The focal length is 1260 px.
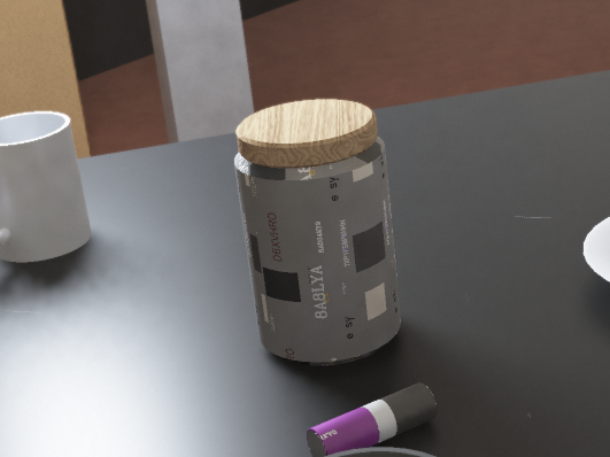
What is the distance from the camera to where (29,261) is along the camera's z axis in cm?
95.2

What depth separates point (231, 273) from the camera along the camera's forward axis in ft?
2.927

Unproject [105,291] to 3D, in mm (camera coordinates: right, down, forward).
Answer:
(-140, 44, 890)

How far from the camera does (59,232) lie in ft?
3.119

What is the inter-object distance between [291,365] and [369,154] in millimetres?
139

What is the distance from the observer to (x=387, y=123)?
1.157 meters

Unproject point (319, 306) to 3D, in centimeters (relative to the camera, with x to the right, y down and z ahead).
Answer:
(0.9, 4.5, 73.4)

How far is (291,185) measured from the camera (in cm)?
70.6

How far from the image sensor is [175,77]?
2.390m

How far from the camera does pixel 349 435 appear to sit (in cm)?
65.4

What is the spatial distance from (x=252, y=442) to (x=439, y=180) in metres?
0.383

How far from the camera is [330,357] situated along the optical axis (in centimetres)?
74.7

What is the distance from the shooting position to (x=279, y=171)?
0.709 meters

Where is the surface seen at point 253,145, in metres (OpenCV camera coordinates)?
(-0.029, -0.047, 0.713)

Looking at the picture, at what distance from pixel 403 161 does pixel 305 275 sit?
35.5 centimetres
